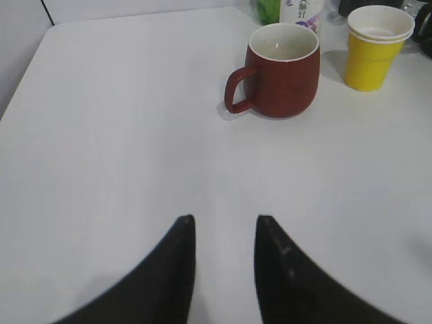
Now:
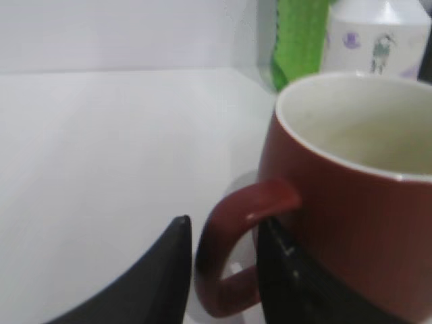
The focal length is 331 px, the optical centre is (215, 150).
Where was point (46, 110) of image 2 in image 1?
[131, 44]
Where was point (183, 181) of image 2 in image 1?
[214, 76]
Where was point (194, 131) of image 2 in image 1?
[215, 51]
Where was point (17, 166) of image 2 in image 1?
[133, 74]
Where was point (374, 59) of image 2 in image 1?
[299, 10]
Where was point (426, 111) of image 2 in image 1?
[305, 38]
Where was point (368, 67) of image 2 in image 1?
[297, 14]
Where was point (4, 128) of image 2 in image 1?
[115, 55]
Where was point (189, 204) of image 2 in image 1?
[217, 85]
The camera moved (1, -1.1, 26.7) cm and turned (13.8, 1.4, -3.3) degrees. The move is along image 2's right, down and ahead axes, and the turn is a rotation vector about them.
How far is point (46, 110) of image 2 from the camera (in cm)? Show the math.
Same point in image 1: (131, 44)
Lens distortion: small
With the camera's turn undone = (131, 44) rotated by (-13.8, -1.4, 3.3) degrees = (130, 122)
Shift in x = 130 - 46 = 84 px
Pixels from centre = 130 - 215 = -85 px
Depth = (focal length * move right - pixels from centre * move ahead) / shift = (331 * 1 - (-85) * 26.7) / 84 = (331 - (-2269.5)) / 84 = 2600.5 / 84 = 31.0 cm
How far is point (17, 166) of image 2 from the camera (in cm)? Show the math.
Same point in image 1: (133, 74)
Lens distortion: small
With the camera's turn undone = (133, 74) rotated by (-13.8, -1.4, 3.3) degrees = (129, 150)
Shift in x = 129 - 17 = 112 px
Pixels from centre = 129 - 215 = -86 px
Depth = (focal length * move right - pixels from centre * move ahead) / shift = (331 * 1 - (-86) * 26.7) / 112 = (331 - (-2296.2)) / 112 = 2627.2 / 112 = 23.5 cm
